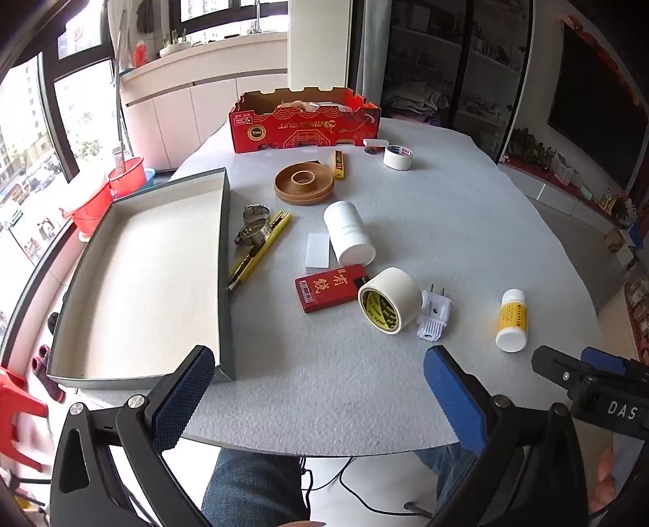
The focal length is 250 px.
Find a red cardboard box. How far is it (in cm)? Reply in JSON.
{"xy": [260, 125], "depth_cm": 41.3}
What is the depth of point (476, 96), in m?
1.025
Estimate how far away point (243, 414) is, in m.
0.164
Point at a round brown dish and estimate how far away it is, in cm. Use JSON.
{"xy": [303, 183], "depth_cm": 34.1}
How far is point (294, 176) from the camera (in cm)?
34.8
